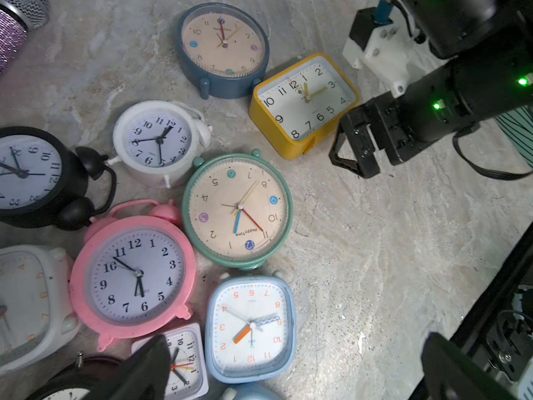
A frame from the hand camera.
gripper advance to level with the teal round clock near [237, 209]: 199 mm
depth of the alarm clock near [222, 46]: 365 mm
TCP correction for the alarm clock near [222, 46]: left: 103 mm and up: 93 mm
L/R of the teal round clock near [237, 209] w.r.t. gripper: left
